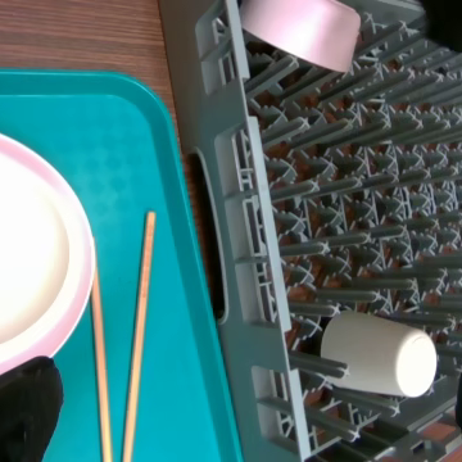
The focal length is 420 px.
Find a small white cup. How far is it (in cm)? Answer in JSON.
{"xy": [385, 350], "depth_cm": 35.5}
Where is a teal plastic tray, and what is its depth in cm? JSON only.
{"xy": [89, 117], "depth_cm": 34.0}
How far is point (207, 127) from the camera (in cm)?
35.0
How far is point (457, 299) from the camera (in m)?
0.557
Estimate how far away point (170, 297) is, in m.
0.362
